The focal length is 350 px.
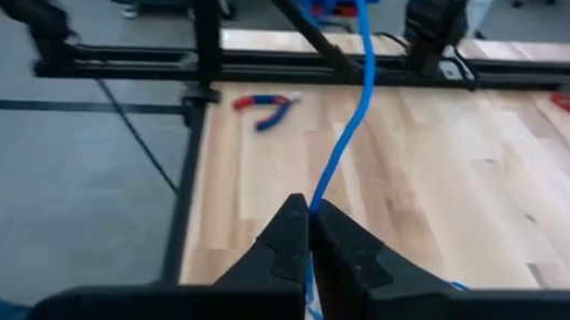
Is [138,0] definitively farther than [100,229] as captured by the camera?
Yes

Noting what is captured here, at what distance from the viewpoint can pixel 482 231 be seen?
1.338 feet

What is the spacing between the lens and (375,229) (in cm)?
39.9

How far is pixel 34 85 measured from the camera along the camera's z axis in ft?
5.56

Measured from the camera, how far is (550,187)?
0.46 meters

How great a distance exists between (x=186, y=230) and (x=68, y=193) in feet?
3.75

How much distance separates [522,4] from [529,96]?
298.3 centimetres

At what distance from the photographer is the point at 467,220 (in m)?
0.42

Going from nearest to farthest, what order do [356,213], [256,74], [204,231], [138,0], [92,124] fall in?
[204,231] → [356,213] → [256,74] → [92,124] → [138,0]

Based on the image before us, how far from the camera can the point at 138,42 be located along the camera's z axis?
6.667 ft

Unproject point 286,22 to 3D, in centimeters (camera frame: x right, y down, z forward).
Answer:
(0.6, -91.4, 231.0)

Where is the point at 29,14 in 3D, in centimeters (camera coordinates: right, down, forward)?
(-35.0, -20.0, 46.5)

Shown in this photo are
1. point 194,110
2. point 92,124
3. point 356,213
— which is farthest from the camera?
point 92,124

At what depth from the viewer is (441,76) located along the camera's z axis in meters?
0.60

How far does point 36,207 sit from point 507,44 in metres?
1.50

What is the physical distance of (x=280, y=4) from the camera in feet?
1.61

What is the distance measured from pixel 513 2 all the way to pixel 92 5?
3248 mm

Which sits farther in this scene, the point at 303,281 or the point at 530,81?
the point at 530,81

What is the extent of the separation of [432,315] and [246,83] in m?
0.56

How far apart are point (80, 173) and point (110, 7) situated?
4.933 feet

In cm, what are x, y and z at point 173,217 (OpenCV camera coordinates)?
(-12.3, 6.3, 38.8)

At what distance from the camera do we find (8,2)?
446mm

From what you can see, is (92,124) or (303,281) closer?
(303,281)
